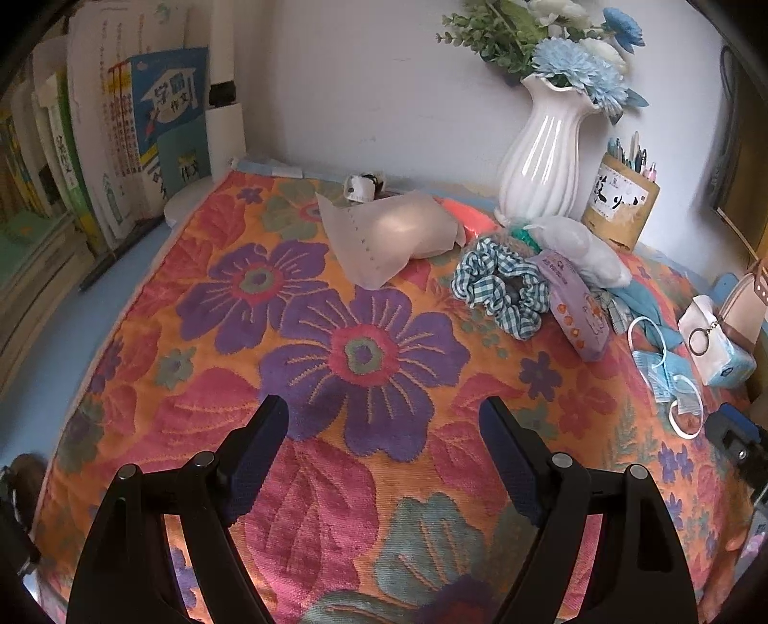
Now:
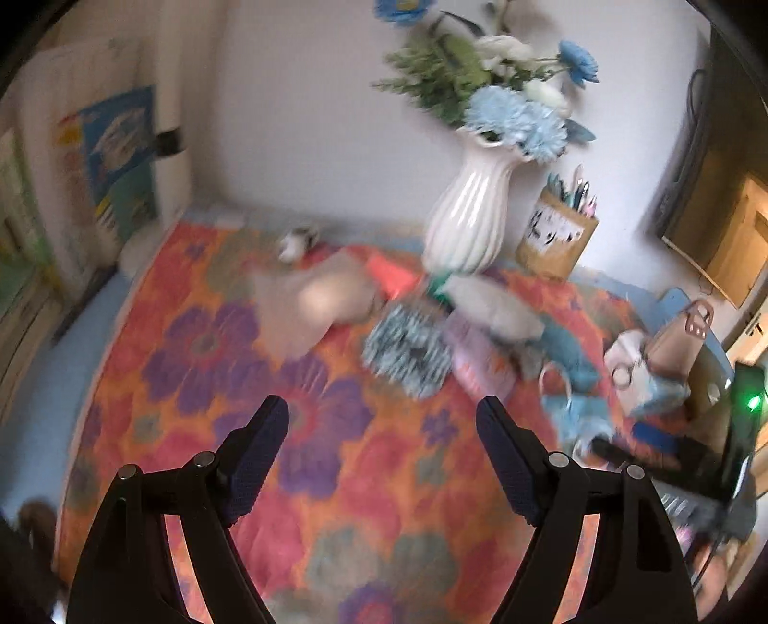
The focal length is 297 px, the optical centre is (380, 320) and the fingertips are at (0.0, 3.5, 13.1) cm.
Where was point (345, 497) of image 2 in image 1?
[435, 455]
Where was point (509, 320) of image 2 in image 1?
[602, 260]
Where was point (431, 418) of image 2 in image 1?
[532, 363]
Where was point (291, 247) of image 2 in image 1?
[359, 188]
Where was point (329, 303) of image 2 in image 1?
[408, 233]
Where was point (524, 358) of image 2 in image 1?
[613, 310]
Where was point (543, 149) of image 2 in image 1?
[609, 97]
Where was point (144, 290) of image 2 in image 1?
[188, 231]
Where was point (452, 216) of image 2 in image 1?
[528, 161]
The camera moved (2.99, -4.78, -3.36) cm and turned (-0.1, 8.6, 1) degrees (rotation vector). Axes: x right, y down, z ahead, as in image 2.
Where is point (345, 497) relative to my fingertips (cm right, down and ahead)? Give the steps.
In image 1: (435, 455)
Lens distortion: too large to triangulate
Estimated depth ≈ 16.1 cm
Right of the camera ≈ -2.2 cm
Down from the camera ≈ 11.1 cm
Offset = (right, down, depth) − fingertips = (-2.2, 11.1, 16.1) − (0.0, 3.5, 13.1) = (-2.2, 7.6, 3.0) cm
Would the fingertips close on that exact spot? no
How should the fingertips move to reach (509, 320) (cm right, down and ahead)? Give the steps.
In image 1: (602, 260)
Lens distortion: too large to triangulate
Estimated depth ≈ 22.9 cm
Right of the camera ≈ 10.6 cm
Down from the camera ≈ 0.0 cm
Offset = (right, down, depth) − fingertips = (10.6, 0.0, 22.9) − (0.0, 3.5, 13.1) = (10.6, -3.5, 9.8) cm
Would the fingertips close on that exact spot? no
